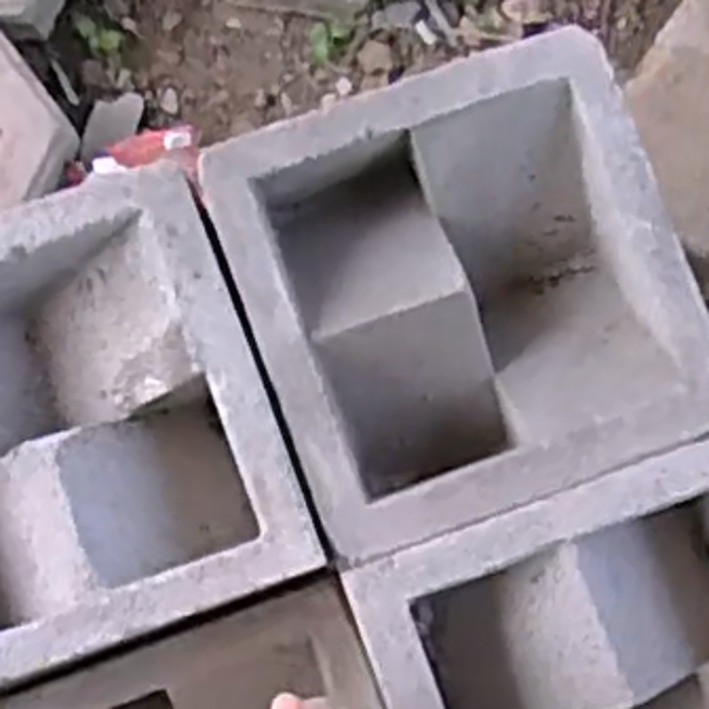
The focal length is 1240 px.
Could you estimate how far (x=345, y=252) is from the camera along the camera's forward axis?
0.604 meters

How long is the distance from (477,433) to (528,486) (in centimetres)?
6.0

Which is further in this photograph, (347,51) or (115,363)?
(347,51)

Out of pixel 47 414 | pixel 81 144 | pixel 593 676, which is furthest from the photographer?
pixel 81 144

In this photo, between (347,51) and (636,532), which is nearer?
(636,532)

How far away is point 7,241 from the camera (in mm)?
566

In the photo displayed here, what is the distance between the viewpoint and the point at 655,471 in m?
0.558

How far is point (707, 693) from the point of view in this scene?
576 mm

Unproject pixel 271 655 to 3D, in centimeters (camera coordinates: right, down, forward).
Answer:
(-4.3, 15.4, 63.3)

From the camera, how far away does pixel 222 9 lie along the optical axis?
110.6 centimetres

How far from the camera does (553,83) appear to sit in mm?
582

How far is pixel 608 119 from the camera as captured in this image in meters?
0.578

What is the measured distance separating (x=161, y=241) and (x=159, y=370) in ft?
0.191

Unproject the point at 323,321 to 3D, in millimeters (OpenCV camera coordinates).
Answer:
(-14, -15, 568)

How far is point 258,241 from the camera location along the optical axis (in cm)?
56.9

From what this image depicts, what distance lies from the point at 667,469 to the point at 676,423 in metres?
0.021

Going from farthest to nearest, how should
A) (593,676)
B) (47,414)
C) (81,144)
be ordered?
(81,144), (47,414), (593,676)

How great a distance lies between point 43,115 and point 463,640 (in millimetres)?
647

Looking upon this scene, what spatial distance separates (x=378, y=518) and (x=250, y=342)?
0.097 m

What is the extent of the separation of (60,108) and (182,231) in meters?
0.557

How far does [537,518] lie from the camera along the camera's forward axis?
55.3 cm

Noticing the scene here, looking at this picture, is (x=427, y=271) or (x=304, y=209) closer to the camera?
(x=427, y=271)

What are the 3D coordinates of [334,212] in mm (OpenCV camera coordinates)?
(-10, -72, 639)
